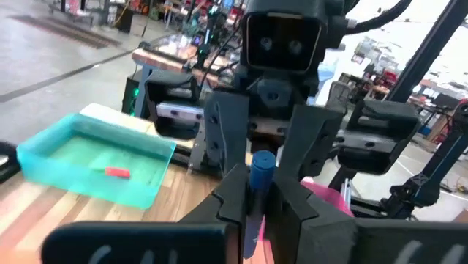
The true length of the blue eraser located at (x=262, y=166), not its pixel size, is 1.4 cm.
